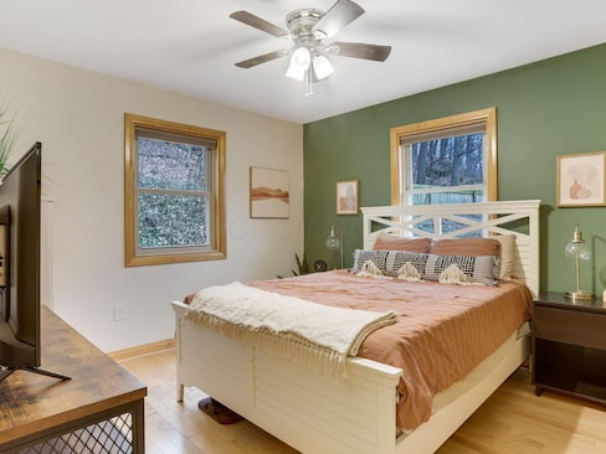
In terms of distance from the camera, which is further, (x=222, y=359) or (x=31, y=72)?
(x=31, y=72)

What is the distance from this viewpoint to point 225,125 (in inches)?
161

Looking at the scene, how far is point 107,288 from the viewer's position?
3.26 metres

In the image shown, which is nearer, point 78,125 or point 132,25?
point 132,25

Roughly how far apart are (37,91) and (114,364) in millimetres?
2661

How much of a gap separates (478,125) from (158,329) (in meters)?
3.44

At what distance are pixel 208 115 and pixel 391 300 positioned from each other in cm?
273

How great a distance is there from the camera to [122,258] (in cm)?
336

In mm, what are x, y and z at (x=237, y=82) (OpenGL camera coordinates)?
(-578, 1287, -3435)

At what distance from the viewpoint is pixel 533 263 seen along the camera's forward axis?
2.95 metres

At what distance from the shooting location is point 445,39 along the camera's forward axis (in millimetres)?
2638

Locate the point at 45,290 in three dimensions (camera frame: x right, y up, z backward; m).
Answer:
(-1.73, -0.43, -2.61)

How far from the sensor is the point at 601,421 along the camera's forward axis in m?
2.25

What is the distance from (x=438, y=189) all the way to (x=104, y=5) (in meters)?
3.03

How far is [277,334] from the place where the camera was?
1.81m

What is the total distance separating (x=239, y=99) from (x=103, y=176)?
149 centimetres

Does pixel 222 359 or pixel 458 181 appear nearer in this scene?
pixel 222 359

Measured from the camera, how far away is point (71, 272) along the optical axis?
307 centimetres

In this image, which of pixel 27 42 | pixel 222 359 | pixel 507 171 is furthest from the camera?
pixel 507 171

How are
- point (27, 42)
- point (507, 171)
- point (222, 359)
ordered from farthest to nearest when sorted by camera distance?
point (507, 171), point (27, 42), point (222, 359)

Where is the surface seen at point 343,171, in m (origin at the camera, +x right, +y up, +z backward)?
(0.47, 0.64, -4.44)

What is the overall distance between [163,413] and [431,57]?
3109mm

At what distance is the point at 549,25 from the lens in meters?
2.46
